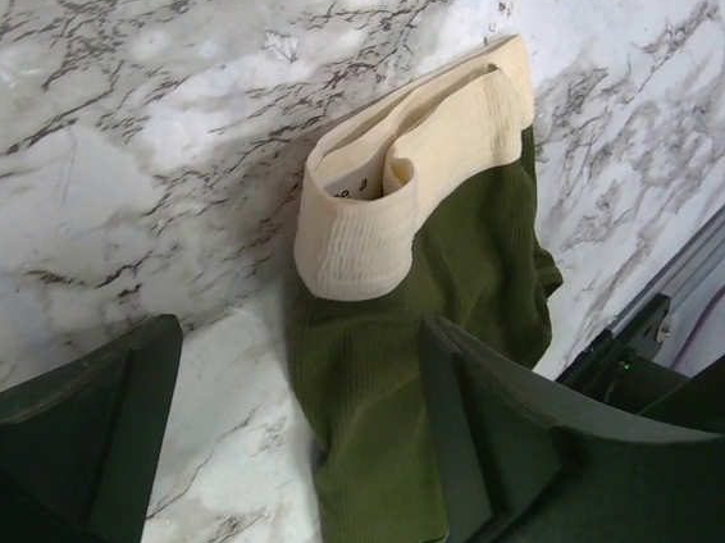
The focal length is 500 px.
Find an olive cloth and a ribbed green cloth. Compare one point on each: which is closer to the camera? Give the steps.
Olive cloth: at (448, 149), depth ≈ 18.3 cm
Ribbed green cloth: at (483, 274), depth ≈ 21.7 cm
Comparison: 18.3 < 21.7
Closer: olive cloth
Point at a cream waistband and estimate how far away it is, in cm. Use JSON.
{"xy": [383, 169], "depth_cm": 16.5}
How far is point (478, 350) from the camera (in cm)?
11.0
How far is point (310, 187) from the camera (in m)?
0.14
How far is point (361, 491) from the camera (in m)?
0.22
